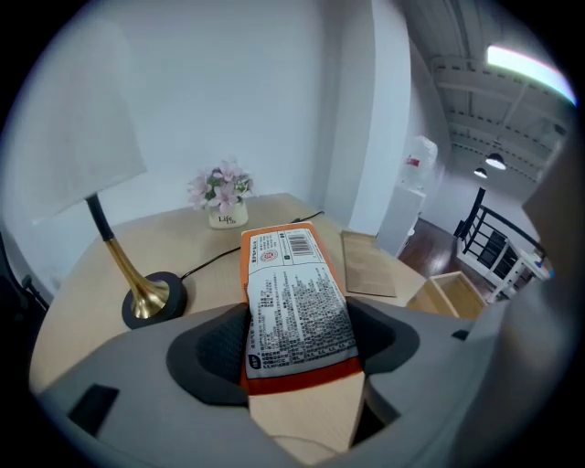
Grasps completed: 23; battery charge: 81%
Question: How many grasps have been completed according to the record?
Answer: 23 grasps

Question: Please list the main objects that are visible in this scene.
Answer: Lamp, flowerpot, orange-and-white package, wooden box, table, gripper

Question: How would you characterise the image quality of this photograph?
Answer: The image is adequately lit but slightly soft, with fisheye distortion and dark corners.

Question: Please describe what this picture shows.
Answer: A gripper holds an orange-and-white package over a light wooden table on which a lamp and a pot of pink flowers stand.

Question: Find the depth of the pack at (292, 302). Answer in millimeters. Roughly is fine.
Answer: 89 mm

Question: Which is nearer to the camera, would you say: point (344, 122) or point (363, 281)?
Answer: point (363, 281)

Question: How far is it from the pack at (292, 302) over to point (337, 193)? Answer in millimeters. Roughly is fine.
Answer: 852 mm

